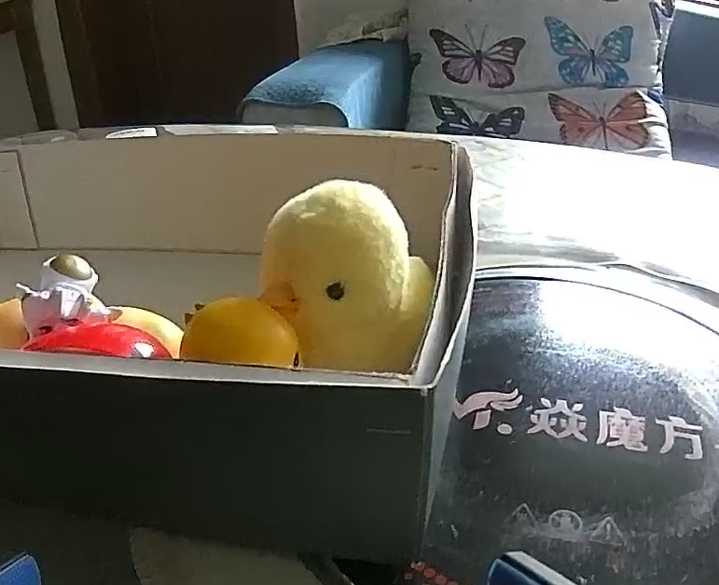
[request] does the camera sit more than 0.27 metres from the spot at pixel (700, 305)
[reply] Yes
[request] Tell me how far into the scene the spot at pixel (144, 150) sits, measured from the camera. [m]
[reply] 0.343
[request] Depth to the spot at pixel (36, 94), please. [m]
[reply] 2.236
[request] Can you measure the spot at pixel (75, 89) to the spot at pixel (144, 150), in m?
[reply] 2.166
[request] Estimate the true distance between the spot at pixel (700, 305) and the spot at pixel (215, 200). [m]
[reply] 0.258
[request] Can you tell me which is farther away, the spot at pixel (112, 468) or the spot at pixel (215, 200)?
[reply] spot at pixel (215, 200)
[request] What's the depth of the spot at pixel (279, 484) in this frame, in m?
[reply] 0.184
